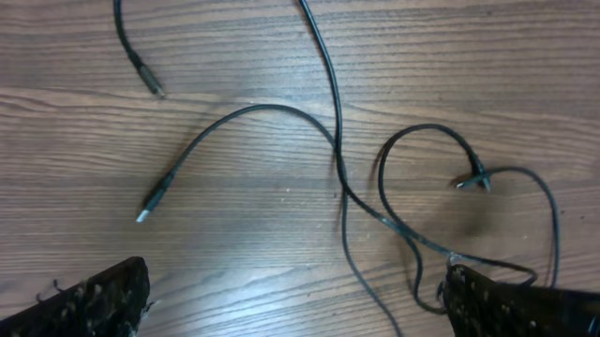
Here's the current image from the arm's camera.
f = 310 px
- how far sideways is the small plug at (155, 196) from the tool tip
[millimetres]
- left by 123 mm
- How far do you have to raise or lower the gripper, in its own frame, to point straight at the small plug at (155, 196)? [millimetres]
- down by 62 mm
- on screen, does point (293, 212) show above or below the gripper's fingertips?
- above
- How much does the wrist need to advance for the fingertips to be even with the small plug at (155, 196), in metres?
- 0.150 m
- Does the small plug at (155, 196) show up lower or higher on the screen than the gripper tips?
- higher
